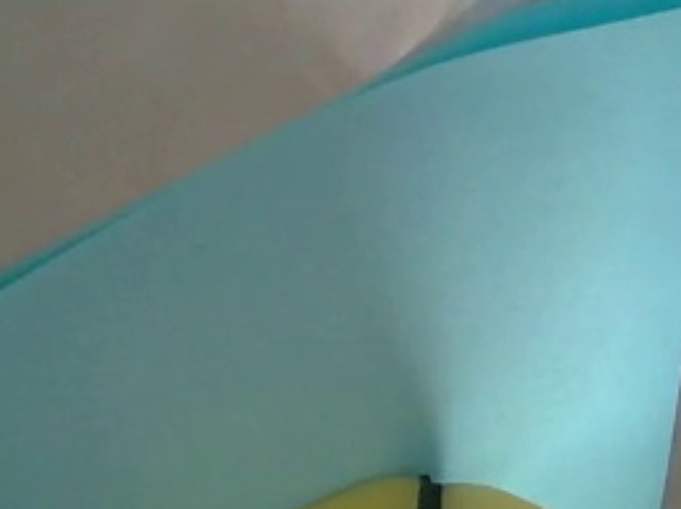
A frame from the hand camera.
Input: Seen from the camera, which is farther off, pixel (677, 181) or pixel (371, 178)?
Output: Pixel (677, 181) is further away.
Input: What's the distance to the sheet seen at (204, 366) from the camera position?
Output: 7.1 cm, roughly.
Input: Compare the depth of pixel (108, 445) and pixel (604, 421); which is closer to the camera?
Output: Pixel (108, 445) is closest.
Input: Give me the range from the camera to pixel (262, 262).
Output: The camera is 7.0 cm from pixel (262, 262).
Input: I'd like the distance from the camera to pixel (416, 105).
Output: Pixel (416, 105) sits about 7.3 cm away.
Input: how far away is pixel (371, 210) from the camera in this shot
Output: That's 7.5 cm.
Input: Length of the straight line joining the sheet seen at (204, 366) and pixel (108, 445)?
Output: I get 0.8 cm.
